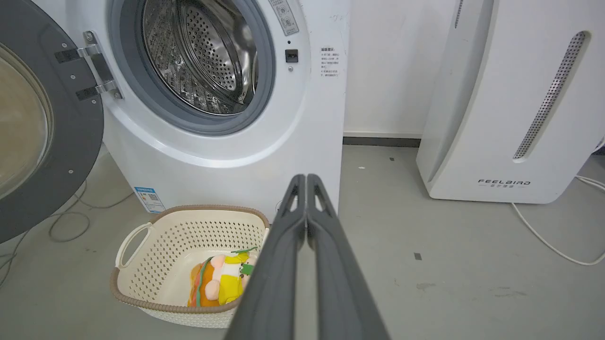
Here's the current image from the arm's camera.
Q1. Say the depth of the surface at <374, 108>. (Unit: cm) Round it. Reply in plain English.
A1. The surface at <374, 108> has a depth from the camera of 95 cm.

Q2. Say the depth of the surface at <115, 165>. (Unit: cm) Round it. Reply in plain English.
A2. The surface at <115, 165> has a depth from the camera of 105 cm.

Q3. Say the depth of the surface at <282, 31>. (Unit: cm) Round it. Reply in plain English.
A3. The surface at <282, 31> has a depth from the camera of 39 cm.

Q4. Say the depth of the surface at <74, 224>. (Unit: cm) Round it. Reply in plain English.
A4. The surface at <74, 224> has a depth from the camera of 77 cm.

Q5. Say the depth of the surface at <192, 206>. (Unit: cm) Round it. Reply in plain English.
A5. The surface at <192, 206> has a depth from the camera of 58 cm.

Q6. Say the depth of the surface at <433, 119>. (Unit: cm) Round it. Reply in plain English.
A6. The surface at <433, 119> has a depth from the camera of 73 cm.

